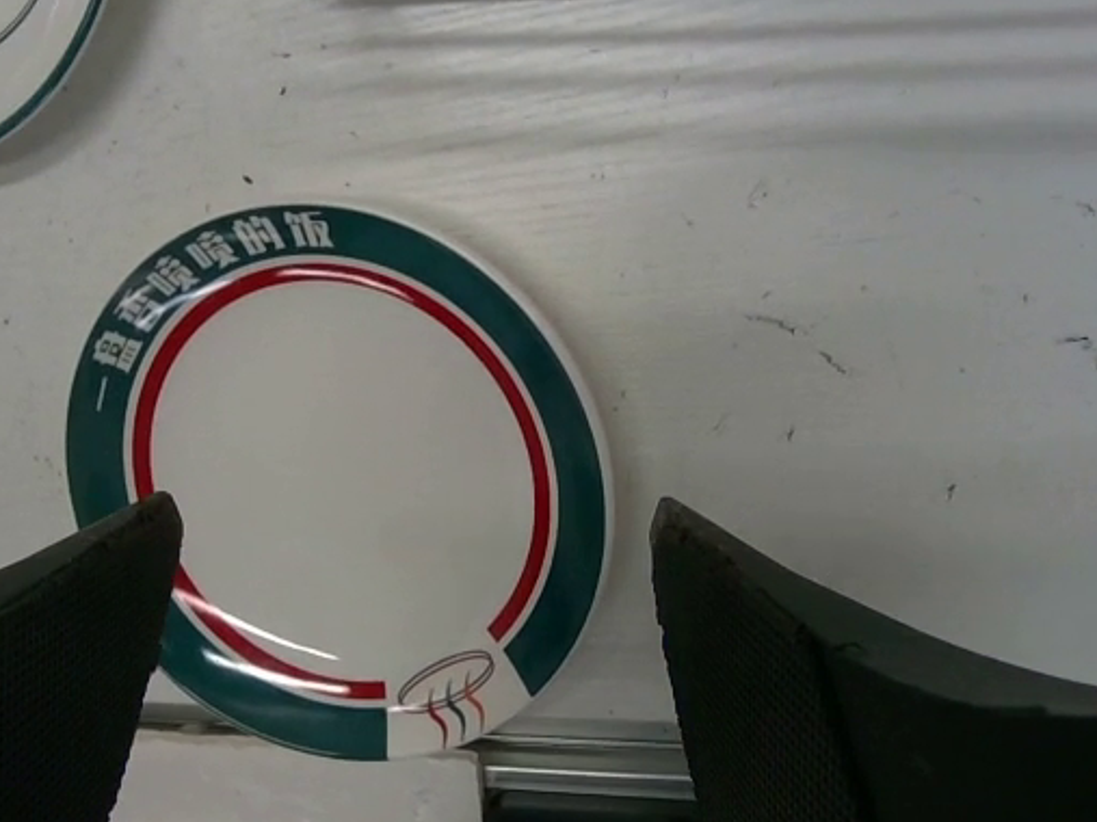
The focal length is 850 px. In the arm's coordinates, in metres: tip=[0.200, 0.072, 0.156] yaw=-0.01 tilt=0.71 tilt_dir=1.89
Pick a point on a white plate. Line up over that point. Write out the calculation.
White plate: pixel (368, 427)
Spot straight below the gripper: (538, 388)
Gap right in the image ≈ -0.064 m
Gap up in the image ≈ -0.021 m
Image right, in the arm's axes = (cos(yaw), sin(yaw)) = (cos(-0.01), sin(-0.01)) = (1.000, -0.010)
Image up, in the arm's axes = (-sin(yaw), cos(yaw)) = (0.010, 1.000)
Move = gap right · image right + gap up · image up = -0.064 · (1.000, -0.010) + (-0.021) · (0.010, 1.000) = (-0.064, -0.020) m
Goal = tip + move = (0.200, 0.072) + (-0.064, -0.020) = (0.136, 0.052) m
Distance to move = √((-0.064)² + (-0.020)²) = 0.067 m
Lined up before moving (within 0.02 m)? 0.067 ≥ 0.02, so no
